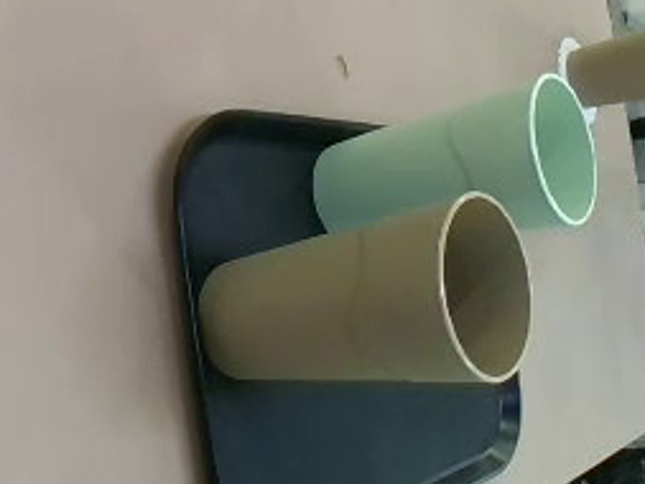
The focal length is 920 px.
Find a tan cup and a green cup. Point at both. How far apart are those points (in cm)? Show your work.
Tan cup: pixel (414, 294), depth ≈ 38.7 cm
Green cup: pixel (516, 146), depth ≈ 47.7 cm
Difference in the image plane ≈ 9.6 cm
Depth difference = 47.7 - 38.7 = 9.0 cm
Total distance = √(difference in the image plane² + depth difference²) = √(9.6² + 9.0²) = 13.2 cm
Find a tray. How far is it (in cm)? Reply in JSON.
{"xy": [317, 464], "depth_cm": 54.8}
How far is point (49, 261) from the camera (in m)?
0.403
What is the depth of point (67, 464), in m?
0.401
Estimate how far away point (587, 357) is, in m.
0.909
